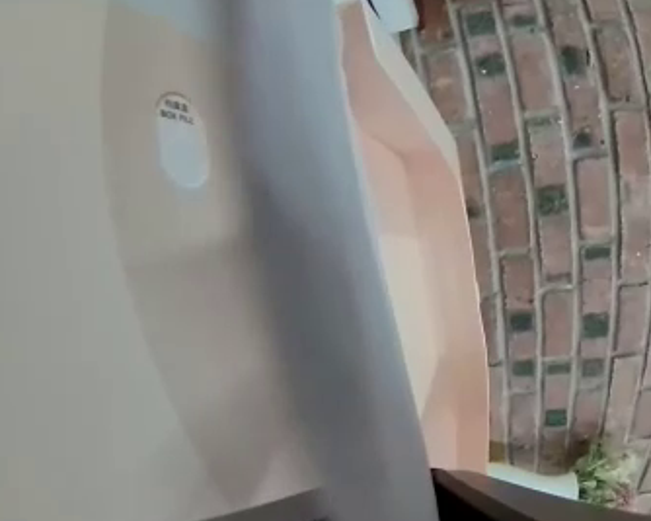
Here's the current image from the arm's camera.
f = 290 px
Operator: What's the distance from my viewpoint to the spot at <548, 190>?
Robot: 14.1 inches
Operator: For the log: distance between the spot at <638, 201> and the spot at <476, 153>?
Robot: 10.3 inches
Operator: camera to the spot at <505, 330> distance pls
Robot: 16.5 inches
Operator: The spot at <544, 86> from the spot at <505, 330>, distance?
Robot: 15.5 inches
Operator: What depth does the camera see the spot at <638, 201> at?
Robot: 11.2 inches
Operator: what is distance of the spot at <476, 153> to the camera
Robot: 16.0 inches
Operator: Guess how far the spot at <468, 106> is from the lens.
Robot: 15.8 inches
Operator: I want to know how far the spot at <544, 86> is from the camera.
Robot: 13.3 inches
